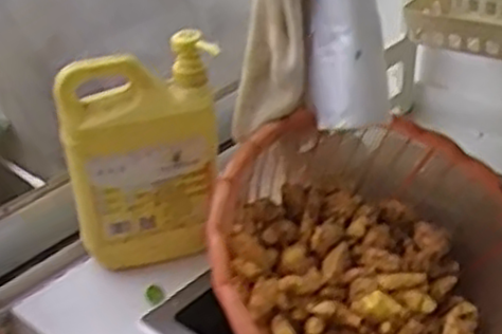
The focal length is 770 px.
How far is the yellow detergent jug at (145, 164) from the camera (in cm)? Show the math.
Edge pixels: (126, 54), (126, 269)
Actual span ≈ 21.1 cm
Span in pixels = 269 - 54 = 215 px
Depth = focal length * actual span / span in pixels = 770 * 21.1 / 215 = 75.6 cm
